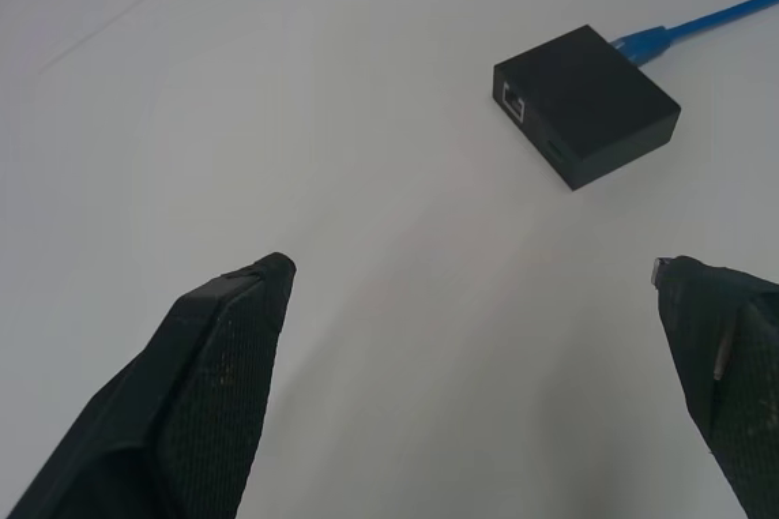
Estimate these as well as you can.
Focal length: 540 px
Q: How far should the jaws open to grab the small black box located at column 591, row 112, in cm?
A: I'd say 6 centimetres.
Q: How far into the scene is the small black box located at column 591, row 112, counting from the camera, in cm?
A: 19 centimetres from the camera.
